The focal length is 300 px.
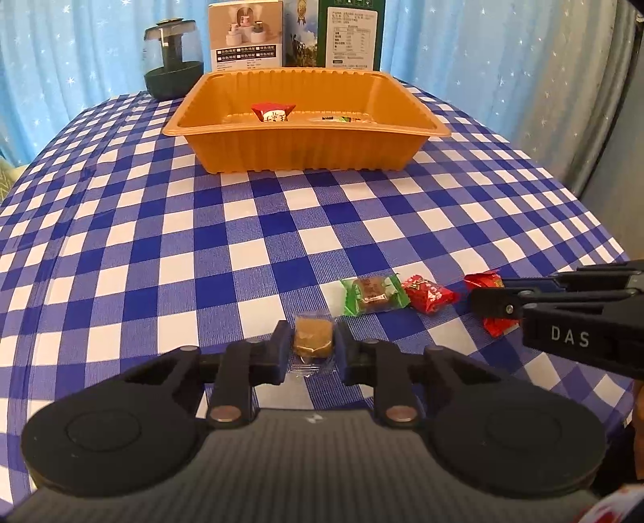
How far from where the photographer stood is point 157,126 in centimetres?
38.4

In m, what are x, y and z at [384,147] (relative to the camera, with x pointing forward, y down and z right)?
(0.276, -0.106, 0.069)

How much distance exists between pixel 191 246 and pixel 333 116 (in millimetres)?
292

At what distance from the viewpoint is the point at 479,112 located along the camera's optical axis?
2.603 ft

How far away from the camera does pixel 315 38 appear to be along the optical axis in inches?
15.75

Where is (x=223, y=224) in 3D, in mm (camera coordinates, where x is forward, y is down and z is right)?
(240, -25, -75)

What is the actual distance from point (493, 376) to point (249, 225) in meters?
0.21

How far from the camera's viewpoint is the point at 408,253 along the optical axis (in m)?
0.23

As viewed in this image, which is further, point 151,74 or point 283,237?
point 151,74

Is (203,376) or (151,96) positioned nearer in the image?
(203,376)

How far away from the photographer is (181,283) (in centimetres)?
19.7

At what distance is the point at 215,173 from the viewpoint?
11.46 inches

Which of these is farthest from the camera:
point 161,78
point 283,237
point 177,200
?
point 161,78

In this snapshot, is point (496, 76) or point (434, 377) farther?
point (496, 76)

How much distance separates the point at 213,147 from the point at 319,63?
0.30m

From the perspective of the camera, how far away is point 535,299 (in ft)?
0.37

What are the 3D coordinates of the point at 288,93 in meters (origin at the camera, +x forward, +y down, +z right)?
(0.384, -0.230, -0.036)

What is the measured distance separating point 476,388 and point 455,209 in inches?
9.54

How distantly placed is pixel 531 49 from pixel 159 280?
119.0cm

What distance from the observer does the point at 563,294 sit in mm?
102

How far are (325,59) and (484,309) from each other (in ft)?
1.49

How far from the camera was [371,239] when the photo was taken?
0.776 feet

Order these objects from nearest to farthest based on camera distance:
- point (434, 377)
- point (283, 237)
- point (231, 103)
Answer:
point (434, 377), point (283, 237), point (231, 103)
